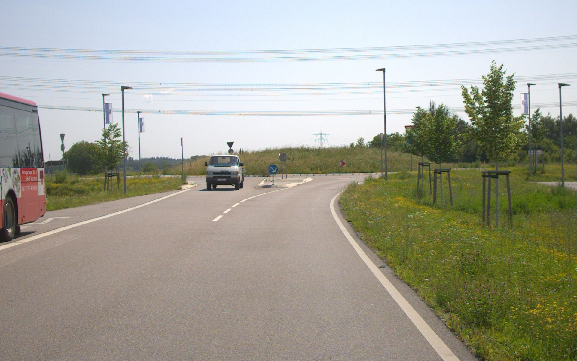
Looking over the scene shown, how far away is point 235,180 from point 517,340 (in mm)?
48183

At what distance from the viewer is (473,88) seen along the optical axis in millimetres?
26352

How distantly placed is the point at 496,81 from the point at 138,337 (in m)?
18.9

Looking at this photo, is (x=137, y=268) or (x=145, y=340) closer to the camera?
(x=145, y=340)

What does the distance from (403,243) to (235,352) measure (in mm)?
9997

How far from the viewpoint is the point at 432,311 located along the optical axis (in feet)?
34.1

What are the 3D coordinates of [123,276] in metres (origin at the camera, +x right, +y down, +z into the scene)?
(-2.13, 1.29, 13.42)

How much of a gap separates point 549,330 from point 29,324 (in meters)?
4.67

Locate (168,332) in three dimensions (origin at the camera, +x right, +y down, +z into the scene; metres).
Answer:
(-1.04, 1.36, 9.11)

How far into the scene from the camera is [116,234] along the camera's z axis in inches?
829

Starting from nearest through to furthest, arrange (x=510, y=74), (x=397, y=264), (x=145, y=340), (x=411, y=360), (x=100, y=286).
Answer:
1. (x=411, y=360)
2. (x=145, y=340)
3. (x=100, y=286)
4. (x=397, y=264)
5. (x=510, y=74)

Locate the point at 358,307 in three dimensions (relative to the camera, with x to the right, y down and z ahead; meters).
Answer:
(0.74, 1.34, 10.67)

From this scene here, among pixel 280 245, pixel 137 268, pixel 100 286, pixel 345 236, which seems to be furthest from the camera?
pixel 345 236

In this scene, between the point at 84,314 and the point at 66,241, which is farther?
the point at 66,241

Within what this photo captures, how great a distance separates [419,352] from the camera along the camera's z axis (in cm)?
817

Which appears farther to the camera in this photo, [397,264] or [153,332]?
[397,264]

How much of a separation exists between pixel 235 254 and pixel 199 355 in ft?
29.0

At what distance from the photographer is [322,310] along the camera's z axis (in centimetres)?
1039

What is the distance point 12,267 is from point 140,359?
746 centimetres

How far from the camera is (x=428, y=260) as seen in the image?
48.3ft

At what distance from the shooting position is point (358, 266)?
1487 centimetres

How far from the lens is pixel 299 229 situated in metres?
23.3

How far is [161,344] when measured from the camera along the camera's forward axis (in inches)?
332
